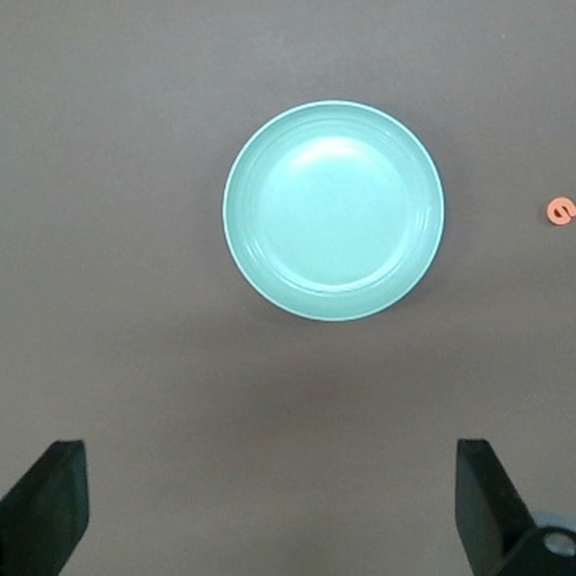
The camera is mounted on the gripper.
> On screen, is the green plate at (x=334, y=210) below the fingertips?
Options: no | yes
no
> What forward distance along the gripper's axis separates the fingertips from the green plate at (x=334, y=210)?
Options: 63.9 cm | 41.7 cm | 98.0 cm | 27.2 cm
41.7 cm
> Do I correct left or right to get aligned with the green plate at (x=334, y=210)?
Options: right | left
right
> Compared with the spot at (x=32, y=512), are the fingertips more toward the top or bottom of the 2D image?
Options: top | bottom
top
